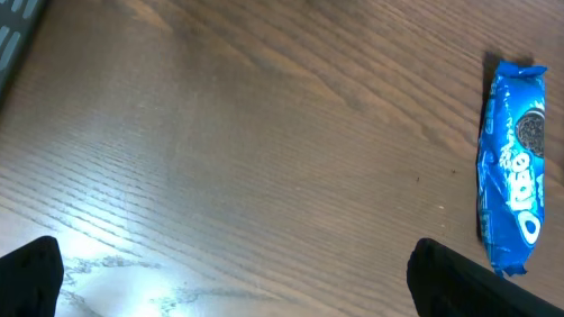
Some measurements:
1. What is the separation between the fingertips and the blue Oreo pack, in cm?
34.7 centimeters
